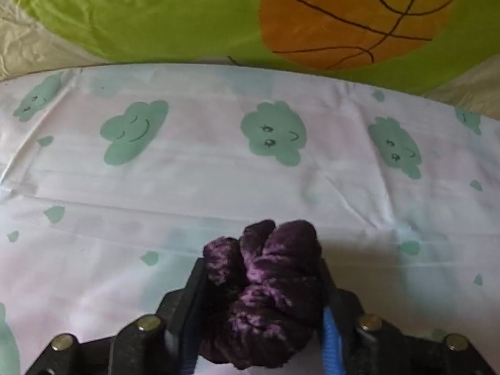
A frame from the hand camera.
| the dark purple velvet scrunchie width estimate | 4.1 centimeters. |
